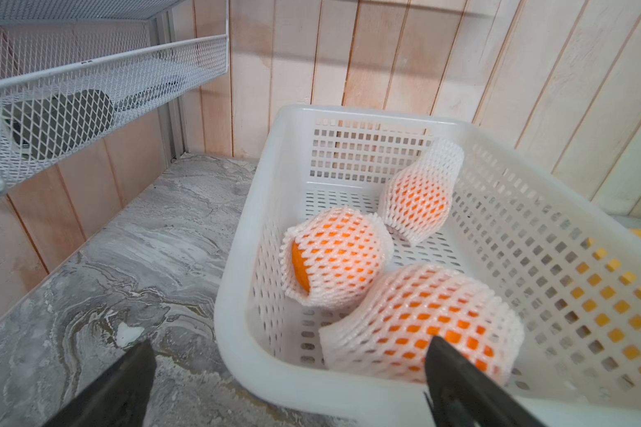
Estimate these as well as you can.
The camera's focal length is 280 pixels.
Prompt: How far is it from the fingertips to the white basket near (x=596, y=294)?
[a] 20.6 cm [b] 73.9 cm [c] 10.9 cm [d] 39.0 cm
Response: [a] 20.6 cm

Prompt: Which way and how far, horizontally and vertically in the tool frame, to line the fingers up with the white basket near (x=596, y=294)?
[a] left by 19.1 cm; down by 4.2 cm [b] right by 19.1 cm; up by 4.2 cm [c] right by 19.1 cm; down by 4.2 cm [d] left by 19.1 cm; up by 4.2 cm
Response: [c] right by 19.1 cm; down by 4.2 cm

